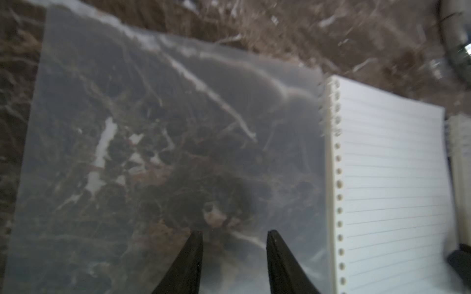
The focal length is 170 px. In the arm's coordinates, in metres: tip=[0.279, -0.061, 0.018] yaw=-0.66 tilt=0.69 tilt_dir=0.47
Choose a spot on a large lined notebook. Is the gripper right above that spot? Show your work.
Large lined notebook: pixel (391, 215)
Spot straight below the gripper: (227, 233)
Gap right in the picture ≈ 0.161 m
Gap up in the picture ≈ -0.003 m
Picture right, in the arm's axes = (cos(yaw), sin(yaw)) = (cos(-0.66), sin(-0.66)) = (0.790, -0.613)
Picture up, in the arm's axes = (-sin(yaw), cos(yaw)) = (0.613, 0.790)
Move = gap right · picture right + gap up · picture up = 0.161 · (0.790, -0.613) + (-0.003) · (0.613, 0.790) = (0.125, -0.101) m
Goal = tip + move = (0.279, -0.061) + (0.125, -0.101) = (0.404, -0.162) m
Length of the move = √(0.125² + (-0.101)²) = 0.161 m
Lined up (within 0.02 m)? 0.161 ≥ 0.02, so no
